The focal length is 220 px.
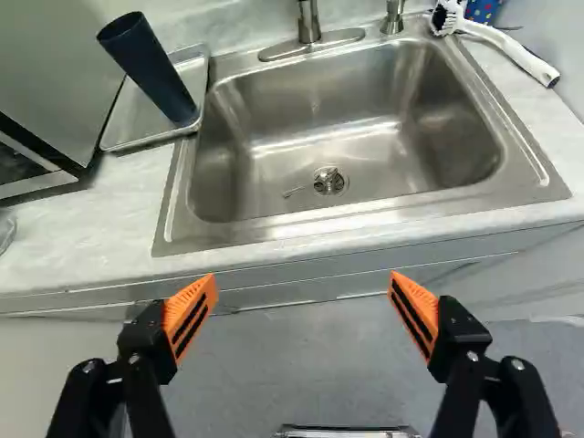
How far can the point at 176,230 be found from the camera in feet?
1.218

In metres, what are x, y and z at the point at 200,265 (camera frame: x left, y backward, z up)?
(0.156, -0.341, -0.058)

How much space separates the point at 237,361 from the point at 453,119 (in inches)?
46.18

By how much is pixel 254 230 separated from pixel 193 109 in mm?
340

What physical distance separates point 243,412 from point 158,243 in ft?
3.085

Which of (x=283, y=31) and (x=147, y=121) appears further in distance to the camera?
(x=283, y=31)

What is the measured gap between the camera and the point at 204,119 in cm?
48.2

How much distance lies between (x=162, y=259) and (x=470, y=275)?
2.890 feet

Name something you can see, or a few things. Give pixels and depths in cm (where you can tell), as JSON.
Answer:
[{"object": "spotted blue cup", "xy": [483, 10]}, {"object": "faucet", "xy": [308, 23], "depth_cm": 46.9}, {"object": "white-handled brush", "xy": [515, 57], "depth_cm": 39.4}, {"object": "tray", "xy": [138, 119], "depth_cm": 51.5}, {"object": "strainer", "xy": [329, 181], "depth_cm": 61.9}, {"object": "sink", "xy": [265, 164], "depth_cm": 66.3}]

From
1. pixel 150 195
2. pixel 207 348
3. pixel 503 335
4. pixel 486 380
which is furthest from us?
pixel 207 348

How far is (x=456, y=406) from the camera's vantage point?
0.084 metres

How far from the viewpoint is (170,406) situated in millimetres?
963

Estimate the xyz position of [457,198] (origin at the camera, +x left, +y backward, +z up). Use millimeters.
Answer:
(-227, -313, 43)

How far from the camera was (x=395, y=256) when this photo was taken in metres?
0.367

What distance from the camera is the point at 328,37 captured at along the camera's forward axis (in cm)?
51.3

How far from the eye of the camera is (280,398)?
92.6 cm

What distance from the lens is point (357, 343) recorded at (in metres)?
0.973
